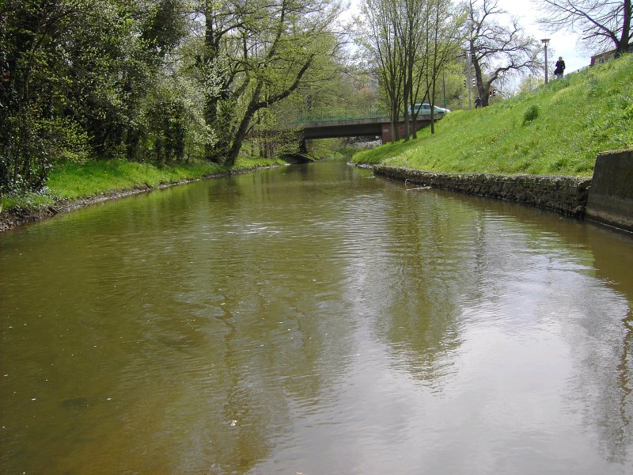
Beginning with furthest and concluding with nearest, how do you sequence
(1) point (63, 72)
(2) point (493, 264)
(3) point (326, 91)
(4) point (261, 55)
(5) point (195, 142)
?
(3) point (326, 91), (4) point (261, 55), (5) point (195, 142), (1) point (63, 72), (2) point (493, 264)

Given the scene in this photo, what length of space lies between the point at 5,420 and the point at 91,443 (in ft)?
2.58

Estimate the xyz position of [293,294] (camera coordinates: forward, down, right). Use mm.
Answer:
(6750, 659, -272)

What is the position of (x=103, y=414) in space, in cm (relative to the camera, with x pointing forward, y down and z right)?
(389, 119, -143)

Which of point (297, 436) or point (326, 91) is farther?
point (326, 91)

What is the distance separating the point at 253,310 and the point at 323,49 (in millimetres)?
33964

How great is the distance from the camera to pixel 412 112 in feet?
137

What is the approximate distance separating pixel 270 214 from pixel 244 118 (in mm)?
26687

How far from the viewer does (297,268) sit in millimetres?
8070

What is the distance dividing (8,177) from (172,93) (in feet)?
45.2

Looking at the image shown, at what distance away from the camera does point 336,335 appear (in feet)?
17.3

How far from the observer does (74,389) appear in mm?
4293

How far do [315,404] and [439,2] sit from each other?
36361 mm

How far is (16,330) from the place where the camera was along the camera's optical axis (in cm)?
575

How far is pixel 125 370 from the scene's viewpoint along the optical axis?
4641 millimetres

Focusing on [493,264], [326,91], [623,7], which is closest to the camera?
[493,264]

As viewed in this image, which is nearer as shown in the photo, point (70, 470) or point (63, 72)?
point (70, 470)

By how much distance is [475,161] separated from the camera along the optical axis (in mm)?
20797

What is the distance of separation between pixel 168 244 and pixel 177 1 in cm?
1990

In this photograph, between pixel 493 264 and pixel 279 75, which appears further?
pixel 279 75

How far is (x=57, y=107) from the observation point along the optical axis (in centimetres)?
1805

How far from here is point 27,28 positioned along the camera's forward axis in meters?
14.3

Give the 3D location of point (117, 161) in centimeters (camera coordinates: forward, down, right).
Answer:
(2509, -327, -861)
